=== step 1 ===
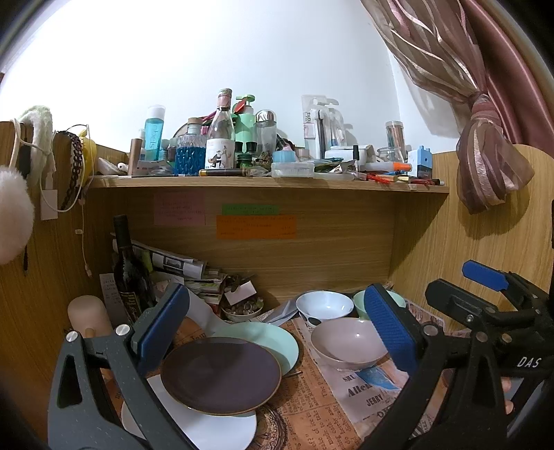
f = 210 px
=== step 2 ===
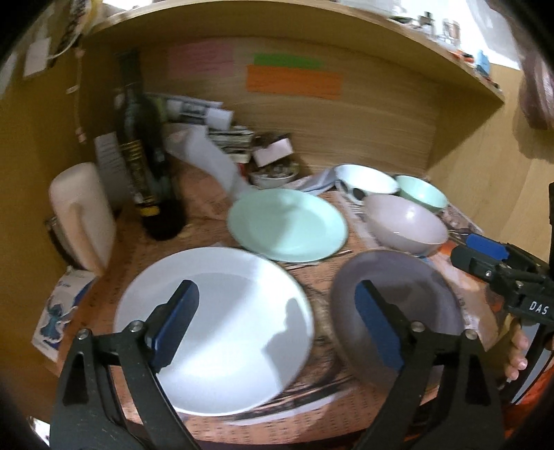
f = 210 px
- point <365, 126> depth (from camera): 43 cm
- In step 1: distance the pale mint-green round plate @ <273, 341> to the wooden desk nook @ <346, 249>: 32 cm
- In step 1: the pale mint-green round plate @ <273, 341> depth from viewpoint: 41 cm
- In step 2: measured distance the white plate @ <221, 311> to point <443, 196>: 53 cm
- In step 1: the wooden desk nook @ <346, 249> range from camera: 58 cm
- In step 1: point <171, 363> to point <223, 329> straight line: 16 cm
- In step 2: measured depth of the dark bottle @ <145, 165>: 23 cm
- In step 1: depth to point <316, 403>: 24 cm
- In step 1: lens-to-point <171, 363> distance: 27 cm
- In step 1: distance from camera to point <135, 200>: 48 cm
